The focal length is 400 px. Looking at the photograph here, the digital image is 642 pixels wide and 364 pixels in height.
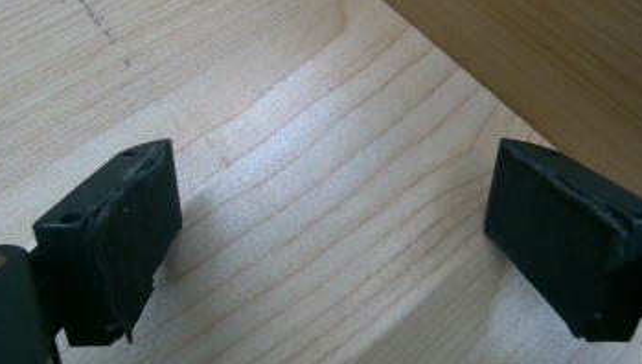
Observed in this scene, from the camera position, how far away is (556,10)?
8.8 centimetres

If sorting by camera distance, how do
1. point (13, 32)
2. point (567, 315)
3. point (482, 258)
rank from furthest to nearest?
point (13, 32) → point (482, 258) → point (567, 315)

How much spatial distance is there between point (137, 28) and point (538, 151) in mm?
118

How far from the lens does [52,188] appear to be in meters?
0.10

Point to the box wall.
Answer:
(561, 35)

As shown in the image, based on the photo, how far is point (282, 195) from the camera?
0.337ft

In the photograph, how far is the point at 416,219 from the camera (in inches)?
4.01

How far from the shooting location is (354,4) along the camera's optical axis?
0.428ft

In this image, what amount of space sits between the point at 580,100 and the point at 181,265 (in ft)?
0.34

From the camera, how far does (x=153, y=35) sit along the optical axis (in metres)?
0.12

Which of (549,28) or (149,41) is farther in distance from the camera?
(149,41)

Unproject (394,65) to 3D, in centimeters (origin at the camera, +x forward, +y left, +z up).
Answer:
(12.1, -2.2, 3.6)

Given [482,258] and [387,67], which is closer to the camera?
[482,258]

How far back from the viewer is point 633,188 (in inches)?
3.91

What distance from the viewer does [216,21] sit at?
125 mm

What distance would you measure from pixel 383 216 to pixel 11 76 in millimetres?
115

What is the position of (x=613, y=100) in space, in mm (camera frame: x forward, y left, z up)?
(90, -65, 18)
